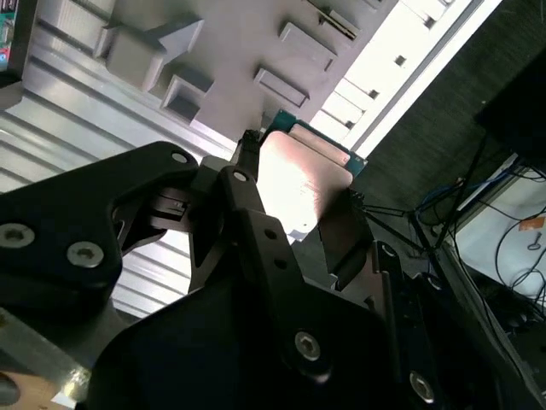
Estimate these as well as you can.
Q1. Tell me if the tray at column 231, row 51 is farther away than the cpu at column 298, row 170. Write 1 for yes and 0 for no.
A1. 1

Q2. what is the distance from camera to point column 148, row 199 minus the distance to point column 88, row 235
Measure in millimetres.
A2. 29 mm

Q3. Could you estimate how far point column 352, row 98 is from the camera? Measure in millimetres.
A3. 357 mm

